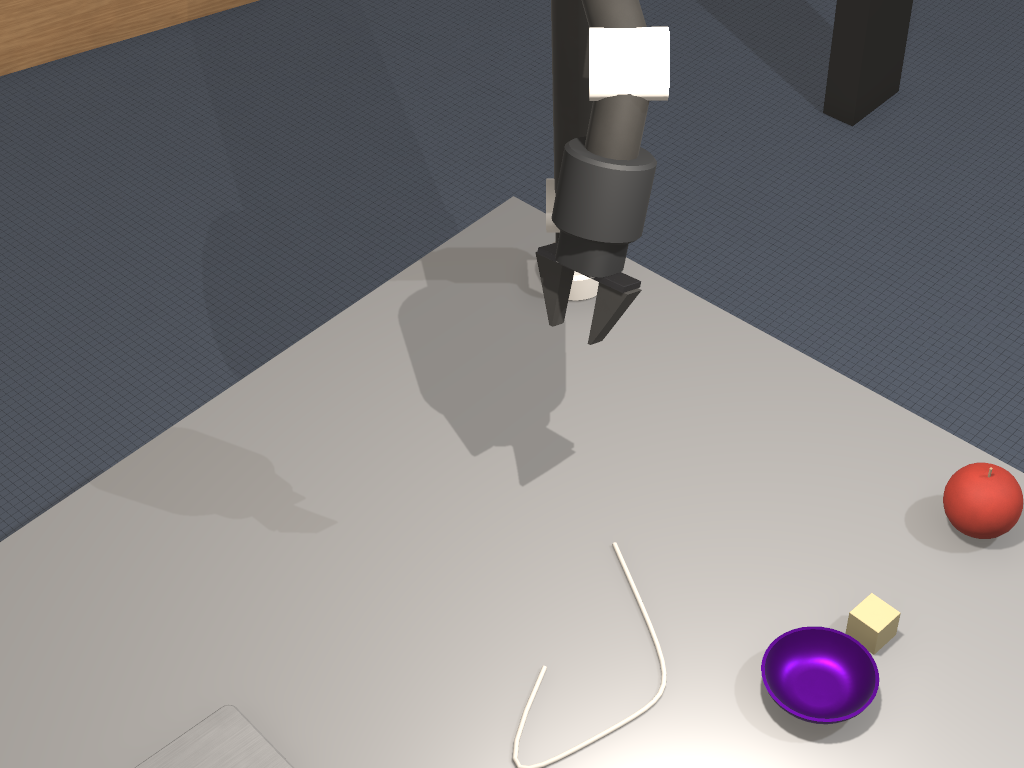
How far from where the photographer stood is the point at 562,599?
1444 millimetres

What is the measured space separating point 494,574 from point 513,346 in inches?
11.96

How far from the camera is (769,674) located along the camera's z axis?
4.466 ft

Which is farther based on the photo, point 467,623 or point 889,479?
point 889,479

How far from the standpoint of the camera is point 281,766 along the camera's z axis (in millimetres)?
1313

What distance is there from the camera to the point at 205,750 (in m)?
1.326

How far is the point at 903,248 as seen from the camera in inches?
115.30

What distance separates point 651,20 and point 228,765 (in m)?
2.504

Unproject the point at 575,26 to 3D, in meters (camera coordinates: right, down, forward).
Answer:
(0.056, -0.313, 1.432)

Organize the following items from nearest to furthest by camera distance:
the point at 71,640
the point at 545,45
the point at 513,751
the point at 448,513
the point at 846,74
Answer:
the point at 513,751
the point at 71,640
the point at 448,513
the point at 846,74
the point at 545,45

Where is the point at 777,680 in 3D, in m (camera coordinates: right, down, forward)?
(0.222, 0.248, 1.365)

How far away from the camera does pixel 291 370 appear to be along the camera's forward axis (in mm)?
1669

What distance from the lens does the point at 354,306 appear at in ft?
5.704

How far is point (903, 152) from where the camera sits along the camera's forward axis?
10.296ft

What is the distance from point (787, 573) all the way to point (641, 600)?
136mm

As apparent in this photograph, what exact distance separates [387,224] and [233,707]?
69.18 inches
